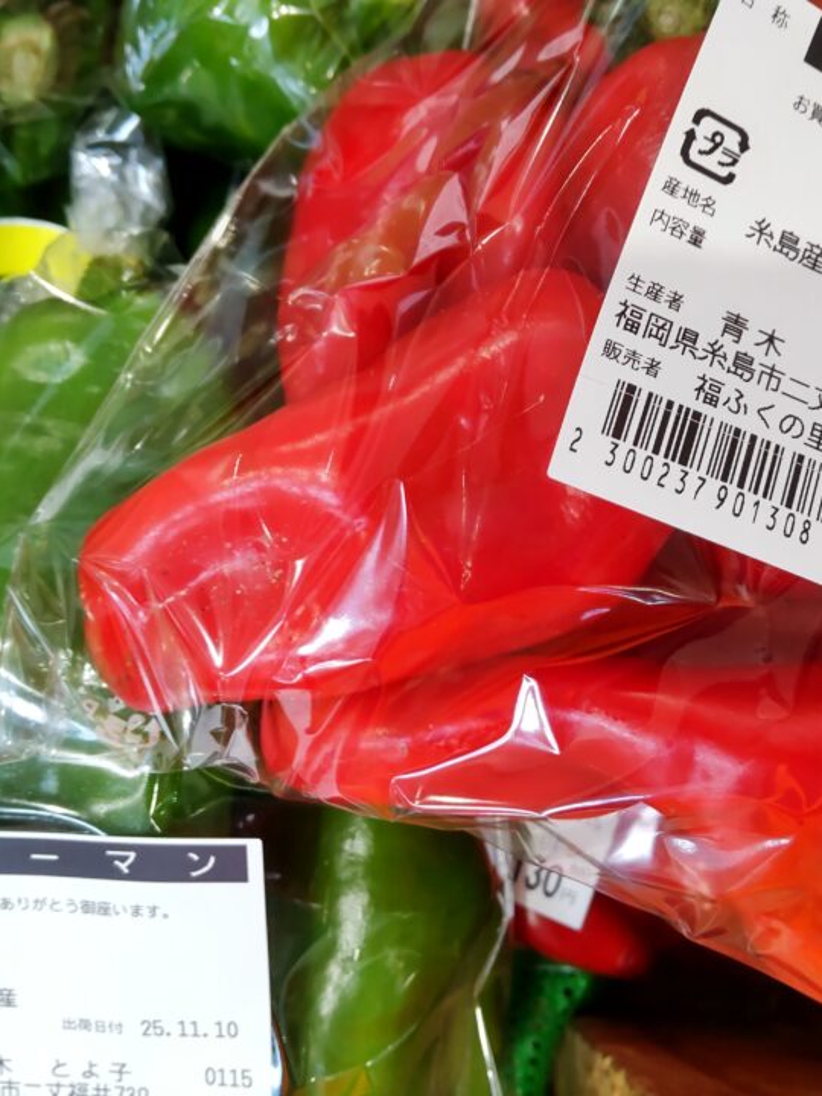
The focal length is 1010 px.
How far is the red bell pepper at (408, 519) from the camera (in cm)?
13.0
